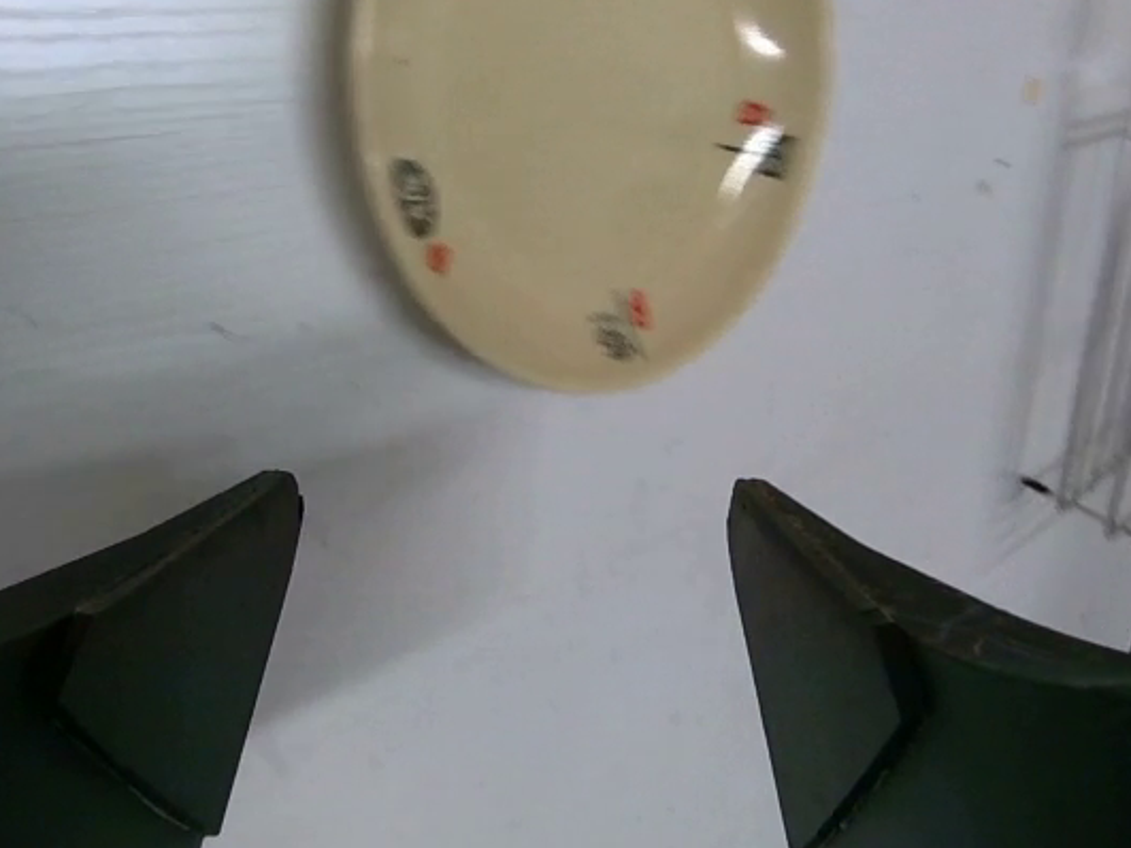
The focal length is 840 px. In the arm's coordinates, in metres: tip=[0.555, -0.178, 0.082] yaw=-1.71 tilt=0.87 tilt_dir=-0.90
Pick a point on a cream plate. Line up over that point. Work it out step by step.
Cream plate: at (591, 58)
Spot straight below the gripper: (346, 405)
Offset right in the picture ≈ 0.069 m
Offset up in the picture ≈ 0.079 m
Picture right, in the arm's axes = (cos(yaw), sin(yaw)) = (cos(-1.71), sin(-1.71)) = (-0.139, -0.990)
Picture up, in the arm's axes = (-sin(yaw), cos(yaw)) = (0.990, -0.139)
Move = offset right × picture right + offset up × picture up = 0.069 × (-0.139, -0.990) + 0.079 × (0.990, -0.139) = (0.069, -0.079) m
New position = tip + move = (0.555, -0.178) + (0.069, -0.079) = (0.624, -0.257) m
Distance to move = √(0.069² + (-0.079)²) = 0.105 m
Lined up to begin with (within 0.02 m)? 0.105 ≥ 0.02, so no
